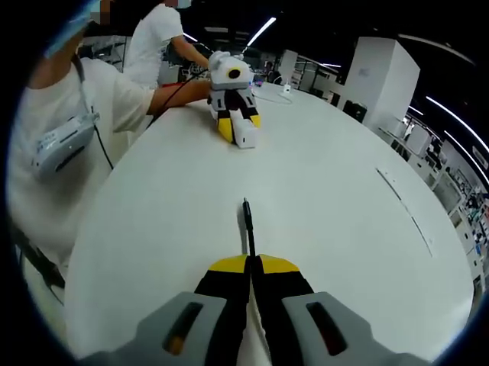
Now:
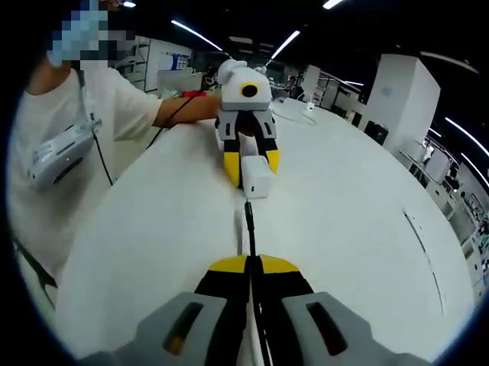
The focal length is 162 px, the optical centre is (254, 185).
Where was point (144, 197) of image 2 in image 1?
[156, 157]
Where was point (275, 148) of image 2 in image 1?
[256, 113]
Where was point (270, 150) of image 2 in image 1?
[253, 115]
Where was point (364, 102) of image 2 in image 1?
[342, 83]
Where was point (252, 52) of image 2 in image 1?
[228, 41]
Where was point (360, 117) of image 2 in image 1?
[338, 98]
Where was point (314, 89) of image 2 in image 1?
[291, 73]
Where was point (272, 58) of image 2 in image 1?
[248, 45]
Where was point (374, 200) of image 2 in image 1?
[347, 157]
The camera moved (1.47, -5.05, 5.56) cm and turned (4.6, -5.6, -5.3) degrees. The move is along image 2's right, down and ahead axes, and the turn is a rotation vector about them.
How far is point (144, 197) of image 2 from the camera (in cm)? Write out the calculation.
In image 1: (156, 157)
Lens distortion: too large to triangulate
Estimated depth ≈ 16.2 cm
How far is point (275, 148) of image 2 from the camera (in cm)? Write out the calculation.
In image 1: (256, 113)
Lens distortion: too large to triangulate
Estimated depth ≈ 23.4 cm
